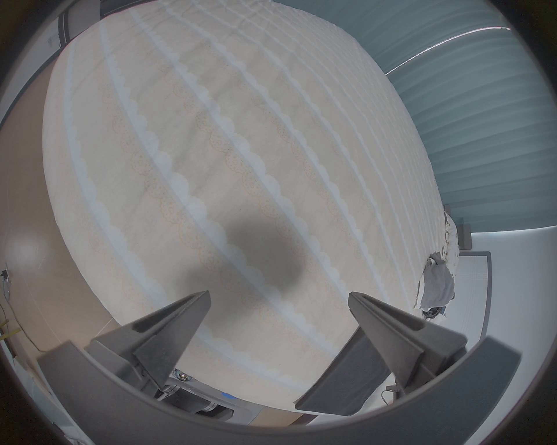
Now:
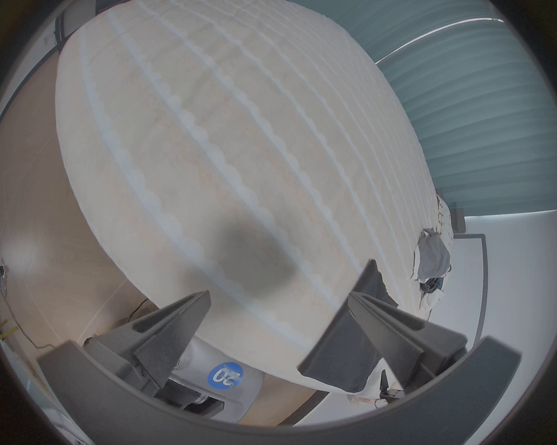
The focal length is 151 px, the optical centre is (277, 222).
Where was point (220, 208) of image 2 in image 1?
[226, 293]
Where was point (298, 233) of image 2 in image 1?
[303, 302]
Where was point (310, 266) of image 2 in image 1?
[313, 328]
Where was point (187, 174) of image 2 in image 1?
[187, 260]
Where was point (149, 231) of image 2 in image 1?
hidden
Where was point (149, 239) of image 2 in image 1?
hidden
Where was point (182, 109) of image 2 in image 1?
[174, 174]
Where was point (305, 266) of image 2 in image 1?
[309, 329]
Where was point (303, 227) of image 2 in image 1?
[309, 295]
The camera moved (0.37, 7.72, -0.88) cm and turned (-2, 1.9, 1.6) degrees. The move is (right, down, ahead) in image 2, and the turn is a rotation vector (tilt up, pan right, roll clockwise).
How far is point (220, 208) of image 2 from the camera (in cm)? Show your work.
Match in image 1: (226, 293)
Lens distortion: too large to triangulate
Depth ≈ 14.0 cm
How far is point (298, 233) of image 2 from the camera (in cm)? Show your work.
Match in image 1: (303, 302)
Lens distortion: too large to triangulate
Depth ≈ 18.1 cm
